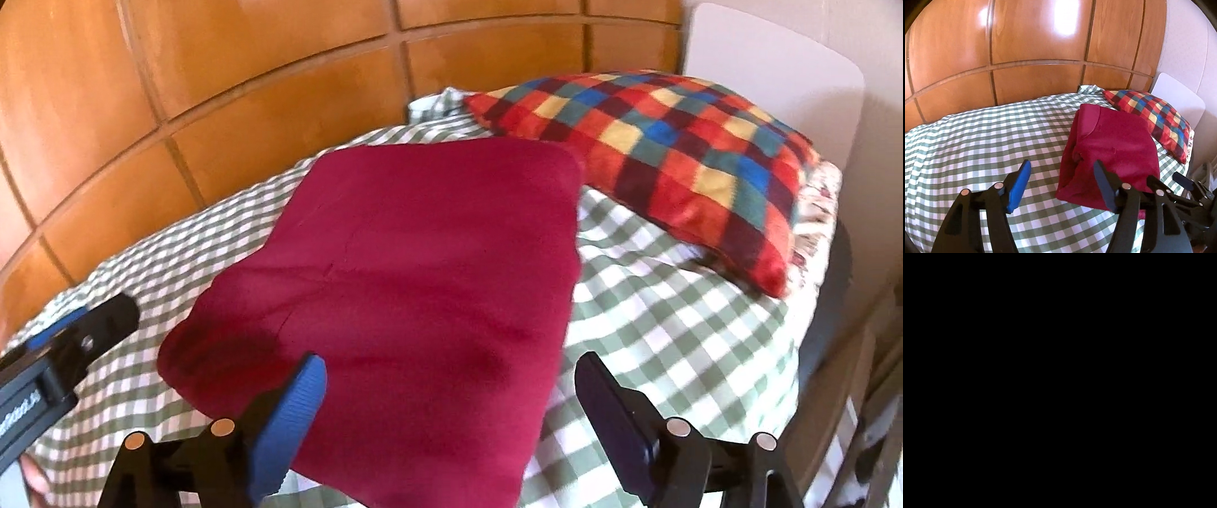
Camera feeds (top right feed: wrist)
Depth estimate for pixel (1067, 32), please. 0.376 meters
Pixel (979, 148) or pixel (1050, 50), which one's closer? Pixel (979, 148)
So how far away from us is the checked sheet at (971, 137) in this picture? 0.265 meters
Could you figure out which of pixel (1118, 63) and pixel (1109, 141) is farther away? Pixel (1118, 63)
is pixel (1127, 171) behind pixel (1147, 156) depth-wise No
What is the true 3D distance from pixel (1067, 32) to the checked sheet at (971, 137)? 0.493 meters
